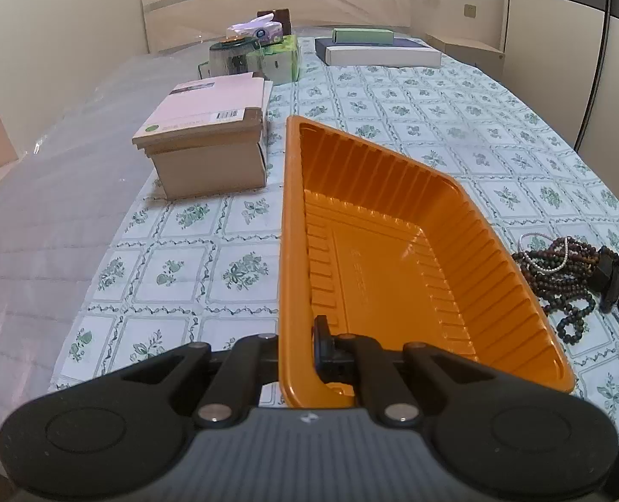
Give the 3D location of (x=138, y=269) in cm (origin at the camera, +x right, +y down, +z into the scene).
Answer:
(-20.1, 2.3, 33.8)

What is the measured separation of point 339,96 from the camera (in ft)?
2.126

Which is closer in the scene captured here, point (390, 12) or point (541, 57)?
point (541, 57)

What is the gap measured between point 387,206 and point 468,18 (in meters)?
2.099

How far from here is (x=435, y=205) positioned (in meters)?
0.327

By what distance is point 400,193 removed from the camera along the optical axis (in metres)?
0.323

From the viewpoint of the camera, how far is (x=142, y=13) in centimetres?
137.0

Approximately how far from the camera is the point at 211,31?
154.1 cm

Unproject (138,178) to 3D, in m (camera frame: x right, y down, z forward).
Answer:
(-0.294, -0.124, 0.484)

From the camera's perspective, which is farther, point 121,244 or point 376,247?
point 121,244

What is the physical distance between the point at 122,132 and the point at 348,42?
717mm

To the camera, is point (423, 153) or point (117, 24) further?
point (117, 24)

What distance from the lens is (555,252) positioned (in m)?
0.294

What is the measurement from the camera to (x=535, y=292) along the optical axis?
0.276 meters

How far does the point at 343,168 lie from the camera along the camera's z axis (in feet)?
1.013

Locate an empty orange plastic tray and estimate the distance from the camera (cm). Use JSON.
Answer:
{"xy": [385, 268], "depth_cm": 27.0}

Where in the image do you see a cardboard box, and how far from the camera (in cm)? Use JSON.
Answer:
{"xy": [208, 144], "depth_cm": 38.0}

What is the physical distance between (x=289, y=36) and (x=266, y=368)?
3.267ft

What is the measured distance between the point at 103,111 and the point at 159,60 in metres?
0.681
